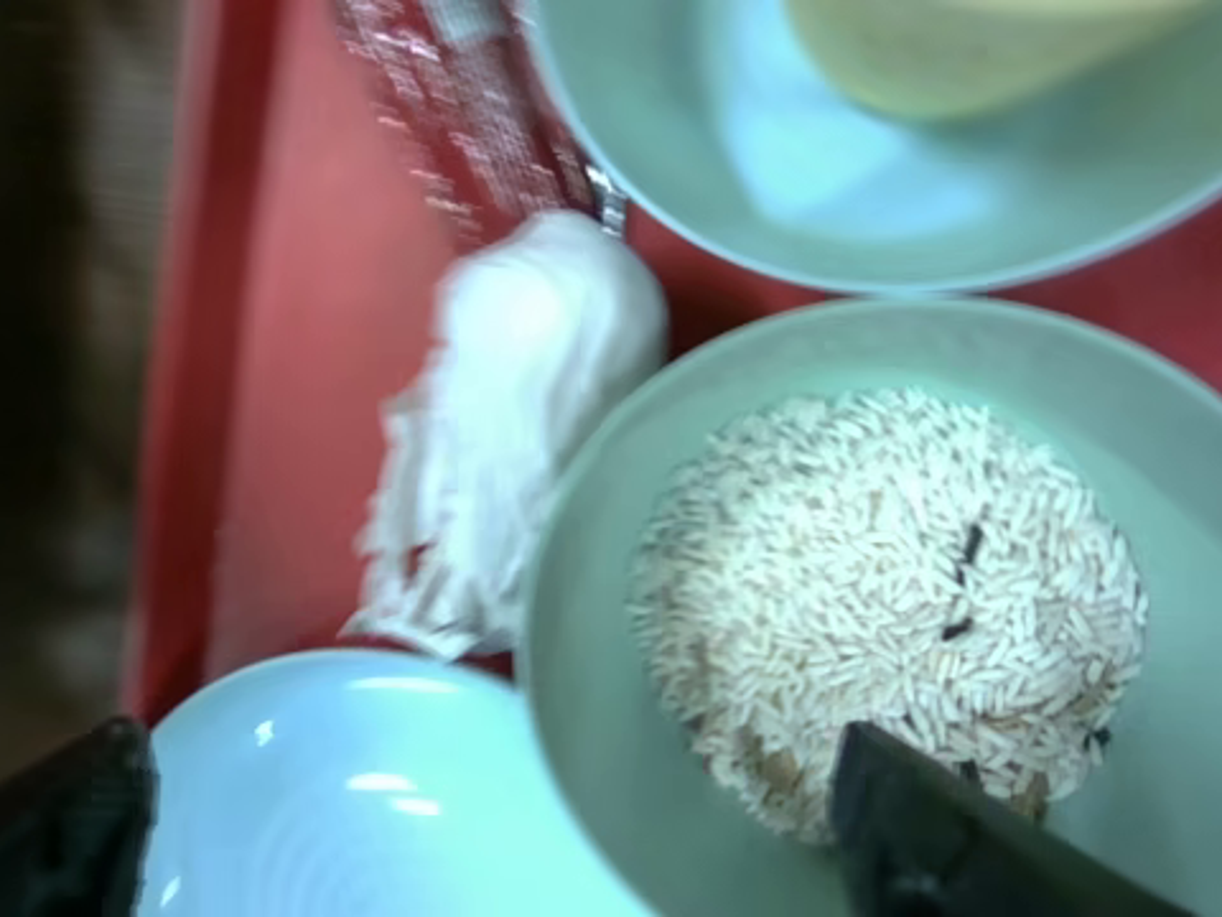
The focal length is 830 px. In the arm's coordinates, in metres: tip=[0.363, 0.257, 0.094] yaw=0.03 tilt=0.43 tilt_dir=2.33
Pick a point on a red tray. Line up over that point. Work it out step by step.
Red tray: at (309, 250)
Going straight down, the gripper lands at: (604, 587)
Error right in the picture ≈ -0.078 m
Error up in the picture ≈ 0.072 m
Picture right, in the arm's axes = (cos(yaw), sin(yaw)) = (cos(0.03), sin(0.03)) = (1.000, 0.030)
Picture up, in the arm's axes = (-sin(yaw), cos(yaw)) = (-0.030, 1.000)
Move = error right × picture right + error up × picture up = -0.078 × (1.000, 0.030) + 0.072 × (-0.030, 1.000) = (-0.080, 0.070) m
New position = tip + move = (0.363, 0.257) + (-0.080, 0.070) = (0.283, 0.327) m
Distance to move = √((-0.080)² + 0.070²) = 0.106 m
Lined up before moving (within 0.02 m)? 0.106 ≥ 0.02, so no
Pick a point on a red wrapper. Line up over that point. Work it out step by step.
Red wrapper: at (495, 161)
Going straight down, the gripper lands at: (604, 587)
Error right in the picture ≈ -0.027 m
Error up in the picture ≈ 0.088 m
Picture right, in the arm's axes = (cos(yaw), sin(yaw)) = (cos(0.03), sin(0.03)) = (1.000, 0.030)
Picture up, in the arm's axes = (-sin(yaw), cos(yaw)) = (-0.030, 1.000)
Move = error right × picture right + error up × picture up = -0.027 × (1.000, 0.030) + 0.088 × (-0.030, 1.000) = (-0.030, 0.087) m
New position = tip + move = (0.363, 0.257) + (-0.030, 0.087) = (0.333, 0.344) m
Distance to move = √((-0.030)² + 0.087²) = 0.092 m
Lined up before moving (within 0.02 m)? 0.092 ≥ 0.02, so no
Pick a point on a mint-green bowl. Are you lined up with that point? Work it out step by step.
Mint-green bowl: at (1192, 811)
Going straight down, the gripper lands at: (604, 587)
Error right in the picture ≈ 0.098 m
Error up in the picture ≈ -0.027 m
Picture right, in the arm's axes = (cos(yaw), sin(yaw)) = (cos(0.03), sin(0.03)) = (1.000, 0.030)
Picture up, in the arm's axes = (-sin(yaw), cos(yaw)) = (-0.030, 1.000)
Move = error right × picture right + error up × picture up = 0.098 × (1.000, 0.030) + (-0.027) × (-0.030, 1.000) = (0.099, -0.024) m
New position = tip + move = (0.363, 0.257) + (0.099, -0.024) = (0.462, 0.233) m
Distance to move = √(0.099² + (-0.024)²) = 0.102 m
Lined up (within 0.02 m)? 0.102 ≥ 0.02, so no
